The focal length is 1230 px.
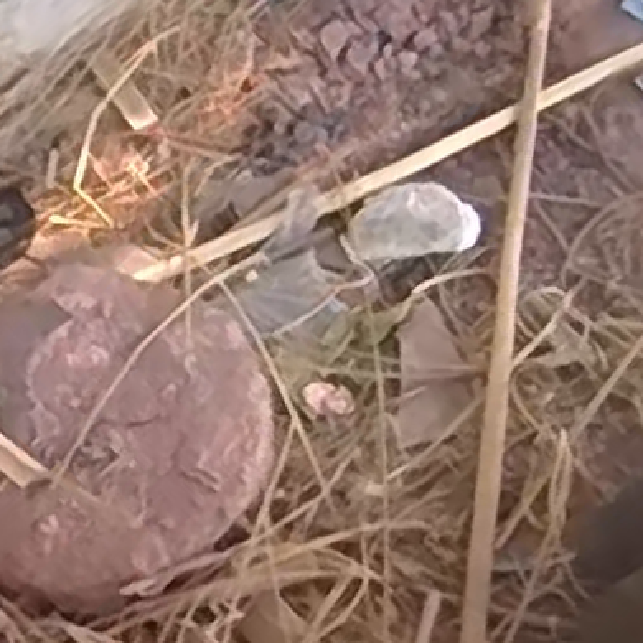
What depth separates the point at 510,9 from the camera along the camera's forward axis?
3.652ft

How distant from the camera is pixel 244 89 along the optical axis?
103.9cm

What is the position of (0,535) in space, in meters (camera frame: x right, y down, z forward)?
(-0.192, 0.128, 0.734)

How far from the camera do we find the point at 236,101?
3.387 feet

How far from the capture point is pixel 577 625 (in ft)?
2.564

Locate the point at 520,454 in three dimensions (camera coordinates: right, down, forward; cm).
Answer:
(13.8, 9.3, 86.3)

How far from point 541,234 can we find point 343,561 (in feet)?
1.046

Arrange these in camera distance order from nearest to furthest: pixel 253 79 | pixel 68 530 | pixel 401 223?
pixel 68 530 < pixel 401 223 < pixel 253 79

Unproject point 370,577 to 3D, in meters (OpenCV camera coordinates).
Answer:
(0.031, 0.164, 0.789)

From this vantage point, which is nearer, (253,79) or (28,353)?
(28,353)

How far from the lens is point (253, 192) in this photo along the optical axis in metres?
0.976

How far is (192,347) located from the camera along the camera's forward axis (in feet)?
2.568

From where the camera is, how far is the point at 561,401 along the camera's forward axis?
2.892ft

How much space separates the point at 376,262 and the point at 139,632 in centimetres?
32.4

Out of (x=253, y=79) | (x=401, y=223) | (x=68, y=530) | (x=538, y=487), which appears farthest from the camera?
(x=253, y=79)

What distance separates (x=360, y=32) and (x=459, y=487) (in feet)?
1.414

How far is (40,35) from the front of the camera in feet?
3.322

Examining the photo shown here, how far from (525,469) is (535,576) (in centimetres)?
9.1

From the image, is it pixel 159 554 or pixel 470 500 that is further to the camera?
pixel 470 500

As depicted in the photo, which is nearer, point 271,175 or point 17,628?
point 17,628

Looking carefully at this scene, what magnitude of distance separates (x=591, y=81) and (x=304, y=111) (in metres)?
0.246

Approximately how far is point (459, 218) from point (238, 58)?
10.13 inches

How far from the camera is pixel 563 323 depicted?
916 millimetres
